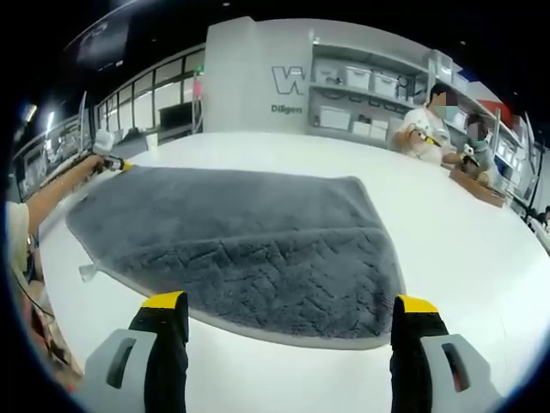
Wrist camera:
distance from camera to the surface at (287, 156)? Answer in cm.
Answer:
54.0
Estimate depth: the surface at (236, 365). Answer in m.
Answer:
0.094
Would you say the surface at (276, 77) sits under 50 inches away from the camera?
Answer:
No.
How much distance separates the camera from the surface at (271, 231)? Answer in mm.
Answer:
218
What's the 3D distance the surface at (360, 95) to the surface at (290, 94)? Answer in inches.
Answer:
39.8
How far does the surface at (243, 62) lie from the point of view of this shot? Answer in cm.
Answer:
196.6
